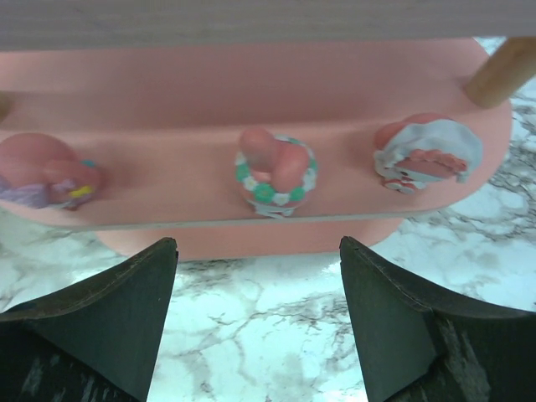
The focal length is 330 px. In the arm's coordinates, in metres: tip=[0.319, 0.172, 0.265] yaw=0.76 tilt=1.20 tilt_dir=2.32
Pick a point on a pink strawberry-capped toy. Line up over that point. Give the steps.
Pink strawberry-capped toy: at (425, 148)
Spot straight below the gripper: (261, 289)
Offset right in the image ≈ 0.087 m
Offset up in the image ≈ 0.051 m
Image right, in the arm's axes = (cos(yaw), sin(yaw)) = (cos(0.76), sin(0.76)) = (0.725, 0.689)
Image up, in the arm's axes = (-sin(yaw), cos(yaw)) = (-0.689, 0.725)
Move = offset right · image right + offset up · image up = 0.087 · (0.725, 0.689) + 0.051 · (-0.689, 0.725) = (0.028, 0.097) m
Target = tip + move = (0.319, 0.172) + (0.028, 0.097) = (0.347, 0.269) m
Length of the move = √(0.028² + 0.097²) = 0.101 m
Already lined up (within 0.02 m)? 0.101 ≥ 0.02, so no
